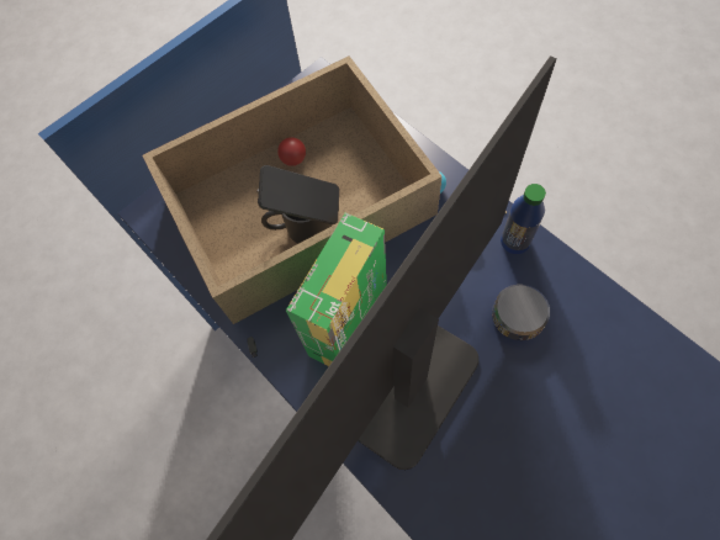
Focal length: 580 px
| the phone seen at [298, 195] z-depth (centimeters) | 90.9 |
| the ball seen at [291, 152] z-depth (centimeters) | 104.2 |
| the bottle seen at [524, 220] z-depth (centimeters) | 88.7 |
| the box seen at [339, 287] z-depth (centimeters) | 75.0 |
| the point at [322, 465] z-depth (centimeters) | 65.5 |
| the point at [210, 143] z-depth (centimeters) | 101.4 |
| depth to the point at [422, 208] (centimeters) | 97.9 |
